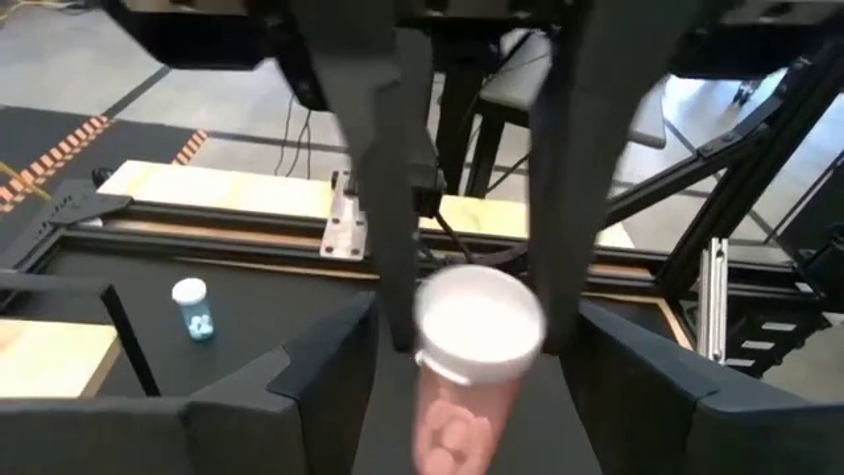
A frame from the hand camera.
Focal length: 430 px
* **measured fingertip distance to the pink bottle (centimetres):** 2.4
